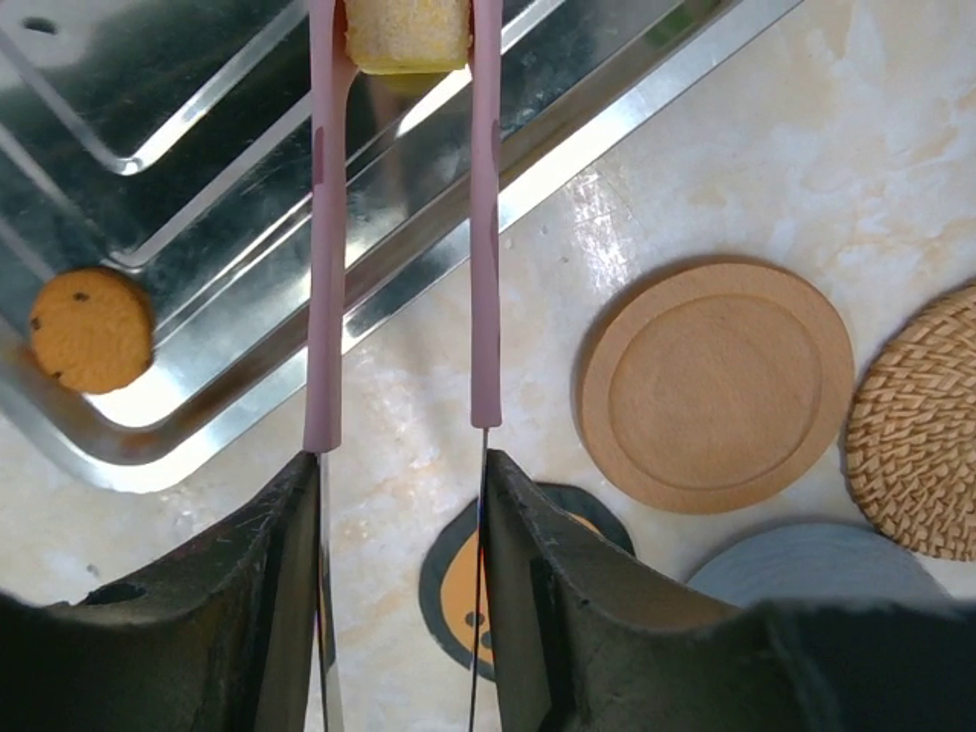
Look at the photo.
Query: If you moved each item into the custom-cut foam slot meant for the other, which would refuse to go in, the orange cookie seen at (x=92, y=321) or the wooden coaster seen at (x=715, y=372)?
Result: the wooden coaster
Query: If you rescaled a life-size picture of the orange cookie seen at (x=92, y=321) to the real size of the wooden coaster seen at (x=715, y=372), would it get bigger?
Result: yes
Query: Does the orange cookie seen at (x=92, y=321) lie within pixel columns width / 2 to width?
Result: no
Query: If you covered the left half of this photo with your hand, would most of the orange cookie seen at (x=92, y=321) still be visible?
Result: no
